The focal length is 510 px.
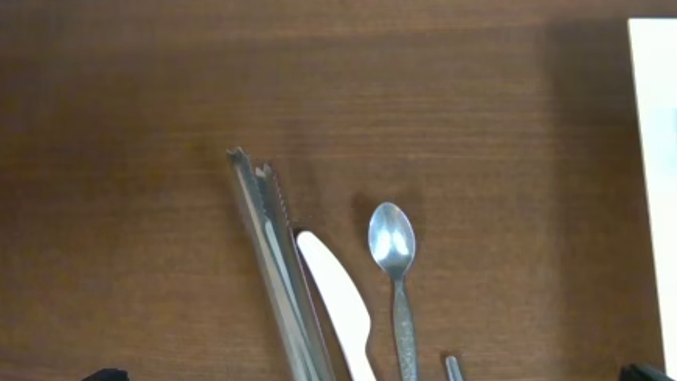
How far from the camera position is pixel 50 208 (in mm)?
368

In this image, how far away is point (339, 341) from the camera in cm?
30.2

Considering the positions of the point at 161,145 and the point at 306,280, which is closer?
the point at 306,280

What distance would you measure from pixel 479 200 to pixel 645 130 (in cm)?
10.2

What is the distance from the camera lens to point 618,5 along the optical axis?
352 millimetres

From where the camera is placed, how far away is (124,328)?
1.076ft

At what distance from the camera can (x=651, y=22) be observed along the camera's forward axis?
287 millimetres

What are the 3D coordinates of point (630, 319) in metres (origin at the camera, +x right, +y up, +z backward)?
(0.171, -0.075, -0.279)

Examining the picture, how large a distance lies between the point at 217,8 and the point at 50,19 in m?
0.140

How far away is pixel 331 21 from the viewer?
0.386m

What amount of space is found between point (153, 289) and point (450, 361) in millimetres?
193

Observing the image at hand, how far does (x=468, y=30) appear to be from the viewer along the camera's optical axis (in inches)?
14.35

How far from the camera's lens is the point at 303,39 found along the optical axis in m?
0.384

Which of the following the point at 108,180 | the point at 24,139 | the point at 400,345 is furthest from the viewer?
the point at 24,139

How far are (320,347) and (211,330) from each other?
2.77 inches

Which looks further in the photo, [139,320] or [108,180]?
[108,180]

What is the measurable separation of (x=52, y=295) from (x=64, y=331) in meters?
0.027

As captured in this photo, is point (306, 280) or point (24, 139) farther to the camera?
point (24, 139)

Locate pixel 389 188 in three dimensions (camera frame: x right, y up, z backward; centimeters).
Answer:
(3.4, 0.1, -33.2)

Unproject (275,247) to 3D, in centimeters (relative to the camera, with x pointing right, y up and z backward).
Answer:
(-4.0, -3.7, -32.7)

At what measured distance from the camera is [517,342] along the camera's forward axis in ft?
0.936

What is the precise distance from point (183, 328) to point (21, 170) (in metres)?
0.177

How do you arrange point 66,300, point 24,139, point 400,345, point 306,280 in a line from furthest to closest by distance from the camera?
point 24,139, point 66,300, point 306,280, point 400,345
